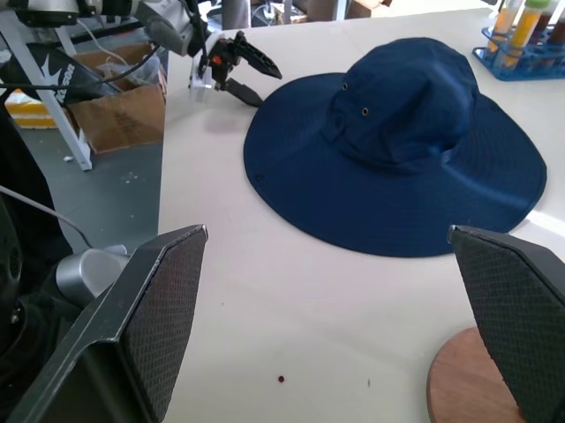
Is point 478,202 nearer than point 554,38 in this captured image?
Yes

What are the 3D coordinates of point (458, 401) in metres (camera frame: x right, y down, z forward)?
(0.143, 0.150, 0.270)

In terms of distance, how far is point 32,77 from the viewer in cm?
120.9

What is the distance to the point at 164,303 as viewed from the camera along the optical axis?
0.232 feet

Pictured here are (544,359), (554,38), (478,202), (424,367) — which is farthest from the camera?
(554,38)

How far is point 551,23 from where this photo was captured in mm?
622

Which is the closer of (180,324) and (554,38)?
(180,324)

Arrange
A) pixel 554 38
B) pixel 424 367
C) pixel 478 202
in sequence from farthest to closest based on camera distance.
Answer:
pixel 554 38 > pixel 478 202 > pixel 424 367

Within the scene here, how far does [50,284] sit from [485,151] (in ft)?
1.975

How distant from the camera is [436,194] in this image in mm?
412

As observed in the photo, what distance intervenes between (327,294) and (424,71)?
0.842ft

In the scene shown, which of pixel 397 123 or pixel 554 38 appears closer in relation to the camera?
pixel 397 123

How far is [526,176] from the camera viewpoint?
1.436 ft

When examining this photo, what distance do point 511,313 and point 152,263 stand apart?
3.02 inches

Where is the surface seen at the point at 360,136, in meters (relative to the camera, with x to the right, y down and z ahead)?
(0.101, -0.090, 0.420)

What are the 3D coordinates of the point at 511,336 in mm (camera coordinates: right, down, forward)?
(51, 27, 74)

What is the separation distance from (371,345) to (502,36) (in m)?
0.642

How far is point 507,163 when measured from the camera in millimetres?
452

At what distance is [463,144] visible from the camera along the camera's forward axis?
18.53 inches

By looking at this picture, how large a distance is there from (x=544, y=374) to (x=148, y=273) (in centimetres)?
7.8

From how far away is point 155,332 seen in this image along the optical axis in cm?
6.7

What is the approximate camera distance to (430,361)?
29.7 centimetres

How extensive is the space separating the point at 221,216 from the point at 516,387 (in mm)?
359
